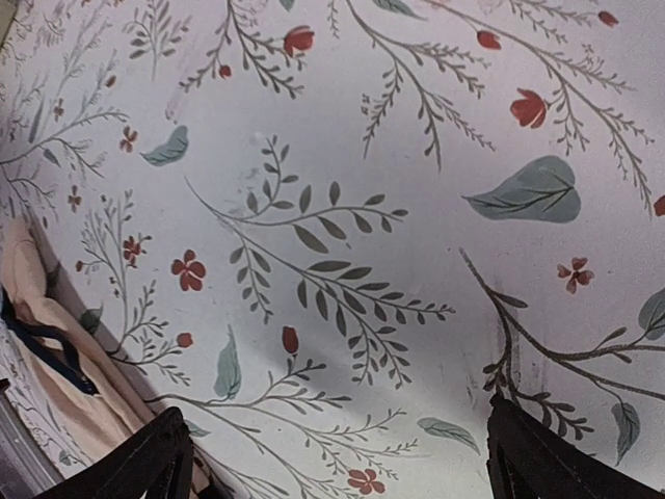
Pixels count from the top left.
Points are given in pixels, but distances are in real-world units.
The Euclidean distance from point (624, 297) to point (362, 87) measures 4.1 inches.
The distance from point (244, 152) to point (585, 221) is 4.3 inches.
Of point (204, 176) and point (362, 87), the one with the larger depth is point (204, 176).
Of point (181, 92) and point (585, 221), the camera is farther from point (181, 92).
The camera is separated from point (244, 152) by 4.6 inches.
